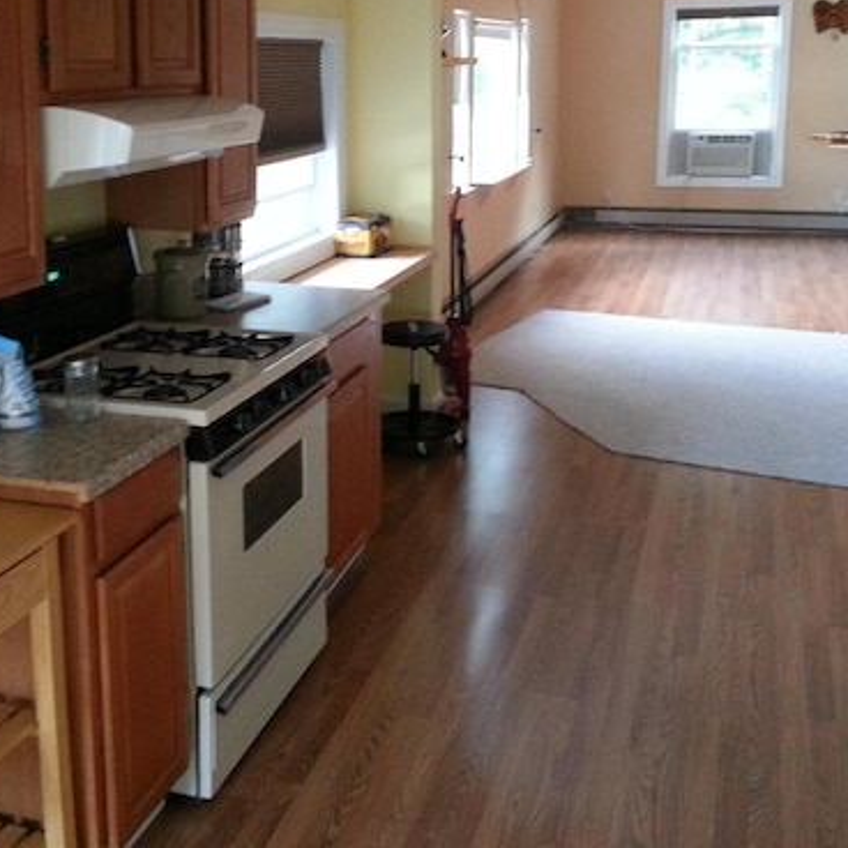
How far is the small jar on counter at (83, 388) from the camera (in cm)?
259.0
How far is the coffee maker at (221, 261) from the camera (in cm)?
370.3
